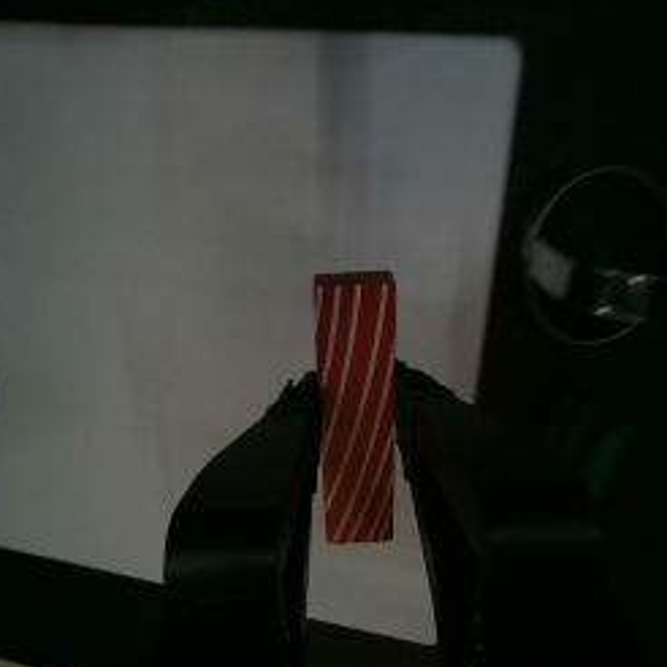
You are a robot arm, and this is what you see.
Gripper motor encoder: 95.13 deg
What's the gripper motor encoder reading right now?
95.13 deg
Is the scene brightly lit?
No, the image is quite dark.
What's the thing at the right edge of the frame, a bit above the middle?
A round, shiny ring-like object
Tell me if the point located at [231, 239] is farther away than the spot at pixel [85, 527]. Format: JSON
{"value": false}
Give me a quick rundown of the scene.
The view is dim, with two black gripper fingers reaching up from the bottom around a red block with pale curved stripes. Behind it is a large pale grey-white panel with dark surroundings. A shiny round object and a faint green patch show on the right.
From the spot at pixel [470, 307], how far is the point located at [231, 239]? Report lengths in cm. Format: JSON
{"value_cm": 13.4}
